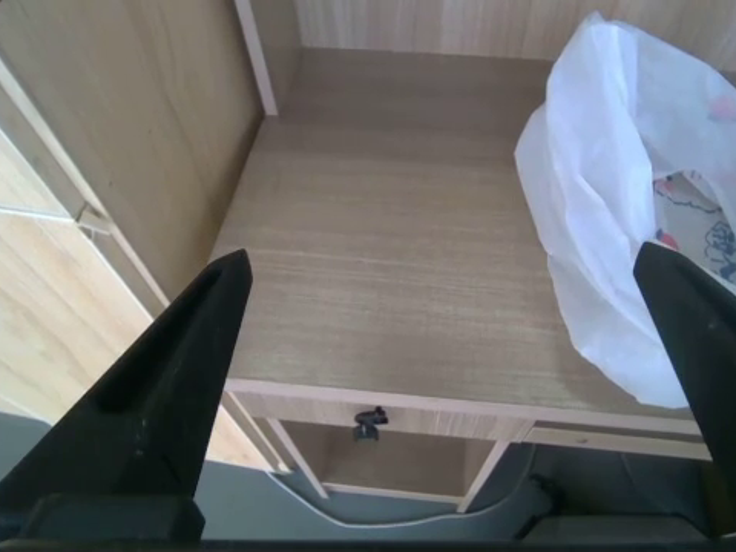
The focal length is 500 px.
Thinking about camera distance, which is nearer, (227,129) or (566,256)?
(566,256)

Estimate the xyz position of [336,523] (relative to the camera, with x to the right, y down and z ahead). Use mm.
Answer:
(-63, 484, 992)

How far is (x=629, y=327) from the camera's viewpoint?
0.364 m

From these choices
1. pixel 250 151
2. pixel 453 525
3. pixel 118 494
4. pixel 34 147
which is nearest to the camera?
pixel 118 494

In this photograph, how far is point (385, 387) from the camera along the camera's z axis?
15.94 inches

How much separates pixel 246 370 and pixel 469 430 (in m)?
0.232

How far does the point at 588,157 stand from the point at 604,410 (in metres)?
0.200

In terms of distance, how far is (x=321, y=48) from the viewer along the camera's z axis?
2.221 feet

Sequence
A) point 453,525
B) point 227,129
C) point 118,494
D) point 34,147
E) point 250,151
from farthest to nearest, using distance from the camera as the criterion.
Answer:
point 453,525 > point 250,151 > point 227,129 > point 34,147 > point 118,494

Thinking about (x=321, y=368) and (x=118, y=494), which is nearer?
(x=118, y=494)

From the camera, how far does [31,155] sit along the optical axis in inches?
12.99

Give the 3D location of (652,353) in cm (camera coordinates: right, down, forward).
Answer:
(20.3, 5.6, 35.6)

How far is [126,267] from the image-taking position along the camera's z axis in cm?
43.4

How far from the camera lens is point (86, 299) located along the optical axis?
1.570 feet

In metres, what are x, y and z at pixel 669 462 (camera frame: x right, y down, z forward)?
(0.629, 0.390, 1.031)

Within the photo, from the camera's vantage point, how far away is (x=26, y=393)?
820 millimetres

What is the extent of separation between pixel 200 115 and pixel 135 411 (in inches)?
18.10

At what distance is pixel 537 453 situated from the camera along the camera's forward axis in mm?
1058

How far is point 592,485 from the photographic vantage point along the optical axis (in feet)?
3.334

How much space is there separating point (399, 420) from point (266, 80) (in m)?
0.386

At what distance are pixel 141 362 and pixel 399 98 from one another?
0.577 m

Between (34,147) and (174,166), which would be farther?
(174,166)

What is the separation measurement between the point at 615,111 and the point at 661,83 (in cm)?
14.1
